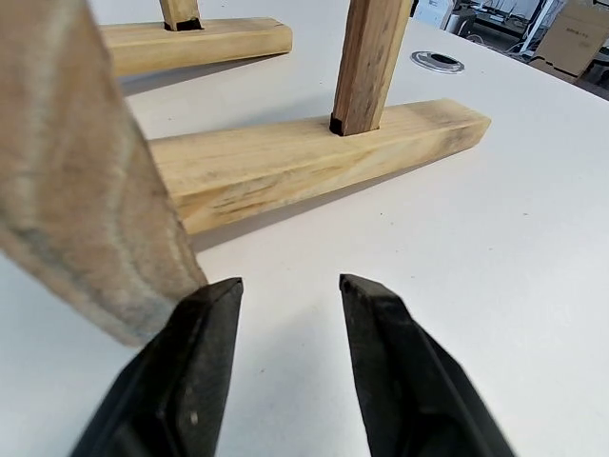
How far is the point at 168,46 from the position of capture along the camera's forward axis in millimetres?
211

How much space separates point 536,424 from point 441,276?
0.062 m

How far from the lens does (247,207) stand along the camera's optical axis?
0.122m

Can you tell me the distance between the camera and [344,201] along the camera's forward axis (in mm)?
158

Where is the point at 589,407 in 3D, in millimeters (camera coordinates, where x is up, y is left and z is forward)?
(-56, -107, 104)

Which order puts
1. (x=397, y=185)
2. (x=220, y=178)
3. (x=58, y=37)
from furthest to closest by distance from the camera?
(x=397, y=185) > (x=220, y=178) > (x=58, y=37)

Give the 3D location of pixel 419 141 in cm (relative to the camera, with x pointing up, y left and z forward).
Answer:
(6.4, -6.8, 16.3)

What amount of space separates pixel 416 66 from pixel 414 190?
204 mm

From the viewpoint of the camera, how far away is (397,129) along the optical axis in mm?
160

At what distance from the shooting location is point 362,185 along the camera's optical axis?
16.8cm

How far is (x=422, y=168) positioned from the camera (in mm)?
182

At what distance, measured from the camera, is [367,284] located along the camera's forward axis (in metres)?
0.087

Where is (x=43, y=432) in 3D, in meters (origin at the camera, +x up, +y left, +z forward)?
(-0.055, 0.079, 0.086)

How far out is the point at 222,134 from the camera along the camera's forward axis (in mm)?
130

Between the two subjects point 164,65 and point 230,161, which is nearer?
point 230,161

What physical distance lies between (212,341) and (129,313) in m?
0.030

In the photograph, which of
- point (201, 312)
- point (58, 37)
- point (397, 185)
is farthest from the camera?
point (397, 185)

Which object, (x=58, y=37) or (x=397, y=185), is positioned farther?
(x=397, y=185)

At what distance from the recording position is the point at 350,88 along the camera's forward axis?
0.132m

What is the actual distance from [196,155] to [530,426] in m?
0.158

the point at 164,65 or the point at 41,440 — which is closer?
the point at 41,440

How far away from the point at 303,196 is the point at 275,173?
0.023m

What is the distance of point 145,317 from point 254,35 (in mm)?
262
